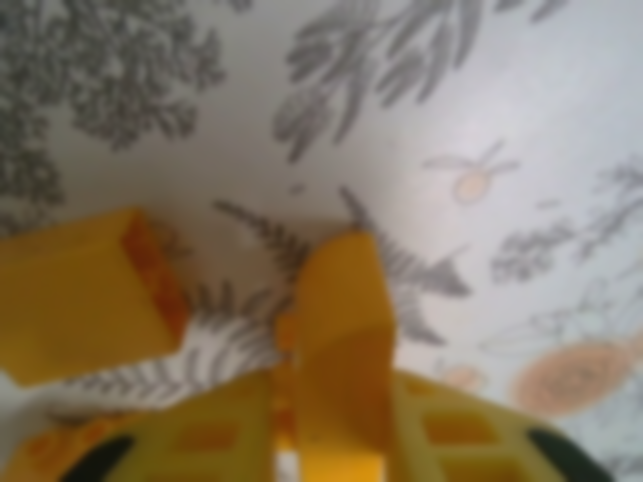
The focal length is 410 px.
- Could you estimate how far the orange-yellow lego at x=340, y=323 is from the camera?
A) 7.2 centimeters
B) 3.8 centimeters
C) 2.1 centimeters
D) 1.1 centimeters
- A
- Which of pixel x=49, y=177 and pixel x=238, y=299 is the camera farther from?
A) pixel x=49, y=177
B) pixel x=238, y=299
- B
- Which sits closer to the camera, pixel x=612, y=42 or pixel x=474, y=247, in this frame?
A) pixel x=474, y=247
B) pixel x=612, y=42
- B
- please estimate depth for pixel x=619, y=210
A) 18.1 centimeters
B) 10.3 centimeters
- B
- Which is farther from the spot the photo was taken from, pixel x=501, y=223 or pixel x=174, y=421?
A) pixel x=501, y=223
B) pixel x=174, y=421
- A
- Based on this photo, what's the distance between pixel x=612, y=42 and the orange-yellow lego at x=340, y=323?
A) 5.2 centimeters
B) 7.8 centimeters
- B
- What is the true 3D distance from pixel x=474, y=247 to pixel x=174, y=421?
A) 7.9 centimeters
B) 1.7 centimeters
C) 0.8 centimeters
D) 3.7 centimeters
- A
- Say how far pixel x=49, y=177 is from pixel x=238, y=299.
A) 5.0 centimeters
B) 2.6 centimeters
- A
